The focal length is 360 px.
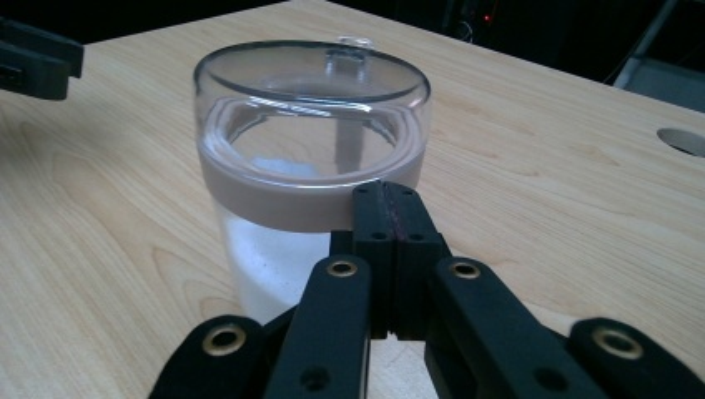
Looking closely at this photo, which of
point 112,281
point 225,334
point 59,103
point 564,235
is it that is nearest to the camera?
point 225,334

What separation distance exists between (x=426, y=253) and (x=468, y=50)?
446 millimetres

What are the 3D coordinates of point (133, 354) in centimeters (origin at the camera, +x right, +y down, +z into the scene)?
(-9.1, 6.5, 15.0)

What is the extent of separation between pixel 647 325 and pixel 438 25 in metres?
1.458

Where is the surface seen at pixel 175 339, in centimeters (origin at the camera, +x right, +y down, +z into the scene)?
(-7.6, 6.1, 15.6)

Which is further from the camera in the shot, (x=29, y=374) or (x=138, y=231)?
(x=138, y=231)

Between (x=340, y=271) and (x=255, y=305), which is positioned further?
(x=255, y=305)

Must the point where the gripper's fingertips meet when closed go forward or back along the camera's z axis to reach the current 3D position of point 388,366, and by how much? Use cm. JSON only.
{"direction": "forward", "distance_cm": 4.1}

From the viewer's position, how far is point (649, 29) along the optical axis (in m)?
1.226

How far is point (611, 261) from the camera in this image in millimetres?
208

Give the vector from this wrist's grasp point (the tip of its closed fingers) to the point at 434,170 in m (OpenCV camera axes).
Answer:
(0.052, -0.030, 0.149)

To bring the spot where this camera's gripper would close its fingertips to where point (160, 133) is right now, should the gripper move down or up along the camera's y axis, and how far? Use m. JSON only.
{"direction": "up", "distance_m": 0.059}

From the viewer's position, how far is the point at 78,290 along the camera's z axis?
17.1 centimetres

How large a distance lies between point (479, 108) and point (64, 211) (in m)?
0.329

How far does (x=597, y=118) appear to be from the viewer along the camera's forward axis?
1.123 ft

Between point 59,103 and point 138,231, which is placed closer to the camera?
point 138,231

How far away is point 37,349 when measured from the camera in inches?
5.87

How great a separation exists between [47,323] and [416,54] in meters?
0.416

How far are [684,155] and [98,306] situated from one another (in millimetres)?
428

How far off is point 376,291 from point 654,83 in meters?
1.643

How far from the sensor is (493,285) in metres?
0.068

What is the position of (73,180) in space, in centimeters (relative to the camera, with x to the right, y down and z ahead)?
(-17.6, -1.3, 22.8)

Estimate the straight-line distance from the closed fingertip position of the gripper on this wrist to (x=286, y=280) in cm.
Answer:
4.5

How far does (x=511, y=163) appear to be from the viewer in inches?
10.85

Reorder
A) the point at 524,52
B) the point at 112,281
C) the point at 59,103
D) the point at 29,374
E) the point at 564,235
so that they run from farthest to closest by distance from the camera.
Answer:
the point at 524,52, the point at 59,103, the point at 564,235, the point at 112,281, the point at 29,374

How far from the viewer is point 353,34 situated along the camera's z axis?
18.55 inches

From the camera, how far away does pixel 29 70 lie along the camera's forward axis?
0.628 ft
